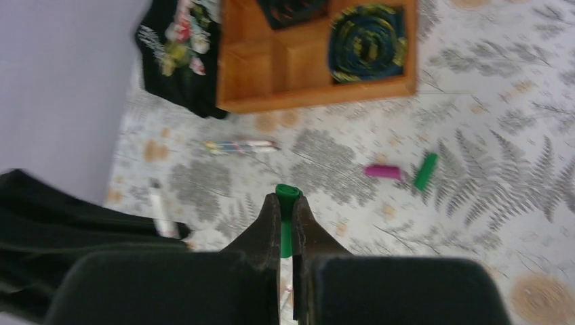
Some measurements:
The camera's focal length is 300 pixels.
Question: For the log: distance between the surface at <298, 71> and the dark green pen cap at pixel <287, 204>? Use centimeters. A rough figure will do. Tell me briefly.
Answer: Somewhere around 32 cm.

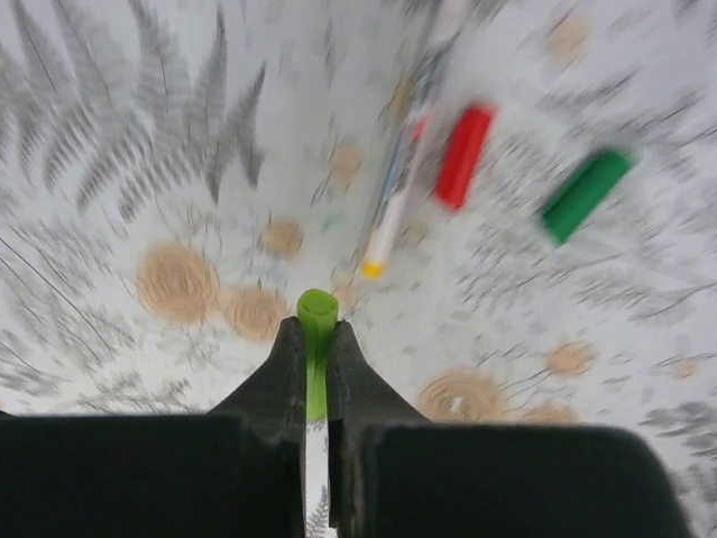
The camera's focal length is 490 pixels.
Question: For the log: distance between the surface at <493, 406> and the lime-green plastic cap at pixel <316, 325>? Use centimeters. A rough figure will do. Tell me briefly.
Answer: Somewhere around 14 cm.

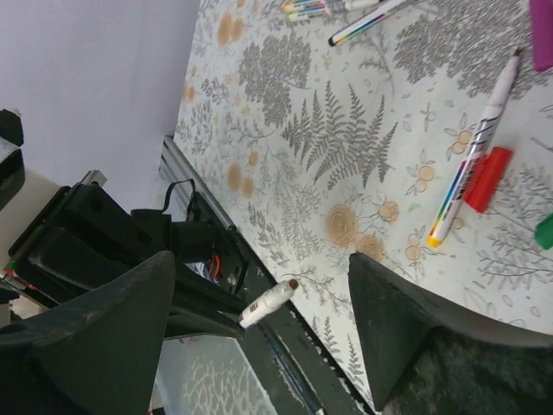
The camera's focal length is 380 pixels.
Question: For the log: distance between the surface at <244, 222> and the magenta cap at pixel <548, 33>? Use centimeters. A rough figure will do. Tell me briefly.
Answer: Somewhere around 37 cm.

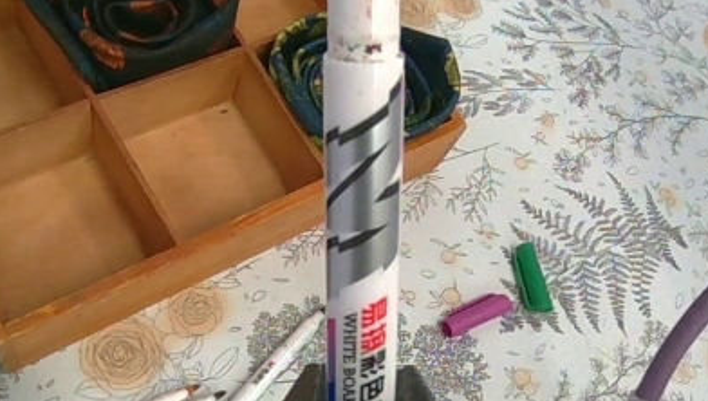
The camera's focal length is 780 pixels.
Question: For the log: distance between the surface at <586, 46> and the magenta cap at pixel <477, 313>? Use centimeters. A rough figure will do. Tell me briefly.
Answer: Somewhere around 24 cm.

